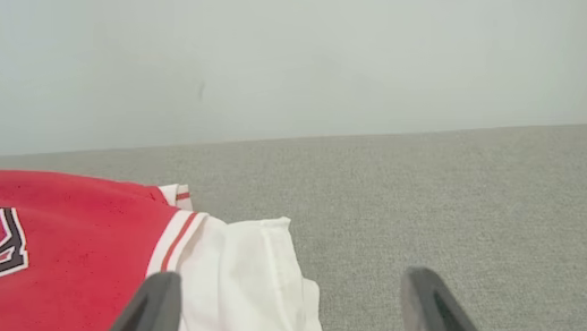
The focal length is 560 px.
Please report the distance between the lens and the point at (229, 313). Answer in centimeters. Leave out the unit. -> 23.2
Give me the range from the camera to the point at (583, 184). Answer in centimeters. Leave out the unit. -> 37.3
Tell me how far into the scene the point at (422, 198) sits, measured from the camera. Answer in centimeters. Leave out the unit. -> 36.2
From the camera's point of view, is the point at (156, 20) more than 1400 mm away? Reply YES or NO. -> NO.
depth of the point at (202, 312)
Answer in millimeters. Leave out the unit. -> 240
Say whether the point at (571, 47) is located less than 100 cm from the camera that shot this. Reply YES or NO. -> YES.
